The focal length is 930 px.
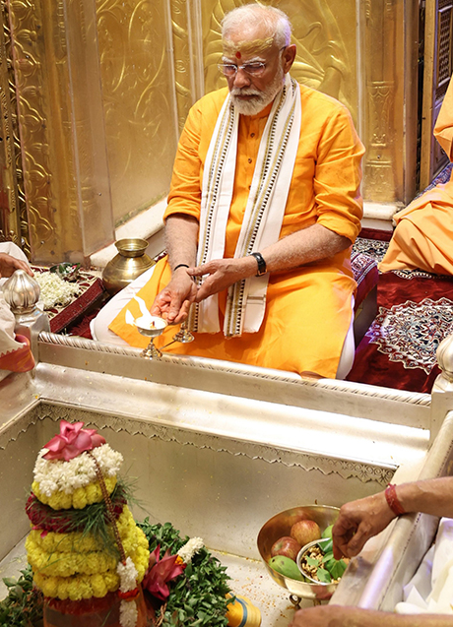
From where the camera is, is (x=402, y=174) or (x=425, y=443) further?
(x=402, y=174)

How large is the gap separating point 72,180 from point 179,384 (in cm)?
262

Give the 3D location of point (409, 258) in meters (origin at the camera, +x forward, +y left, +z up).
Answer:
(5.08, -1.00, 0.30)

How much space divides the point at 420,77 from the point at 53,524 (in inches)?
190

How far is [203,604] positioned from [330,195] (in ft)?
5.61

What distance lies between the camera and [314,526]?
256 cm

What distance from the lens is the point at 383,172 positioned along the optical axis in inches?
241

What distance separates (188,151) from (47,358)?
110cm

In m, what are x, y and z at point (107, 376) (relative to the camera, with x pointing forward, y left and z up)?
(3.10, 0.40, -0.21)

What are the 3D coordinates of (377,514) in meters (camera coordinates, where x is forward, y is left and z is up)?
(2.21, -0.36, -0.48)

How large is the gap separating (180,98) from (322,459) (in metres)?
4.30

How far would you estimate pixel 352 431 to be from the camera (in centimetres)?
273

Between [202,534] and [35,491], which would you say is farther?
[202,534]

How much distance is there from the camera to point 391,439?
2.69 m

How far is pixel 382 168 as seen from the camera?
20.0ft

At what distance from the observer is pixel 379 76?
19.4 feet

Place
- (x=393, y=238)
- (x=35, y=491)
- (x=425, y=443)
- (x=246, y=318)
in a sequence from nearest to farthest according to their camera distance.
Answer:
(x=35, y=491)
(x=425, y=443)
(x=246, y=318)
(x=393, y=238)

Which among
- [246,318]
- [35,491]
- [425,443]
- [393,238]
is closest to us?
[35,491]

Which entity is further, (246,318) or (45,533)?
(246,318)

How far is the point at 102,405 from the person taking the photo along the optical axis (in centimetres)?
299

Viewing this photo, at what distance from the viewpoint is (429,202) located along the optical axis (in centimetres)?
509

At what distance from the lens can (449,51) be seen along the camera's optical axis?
6436mm

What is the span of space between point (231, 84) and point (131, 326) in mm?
1008
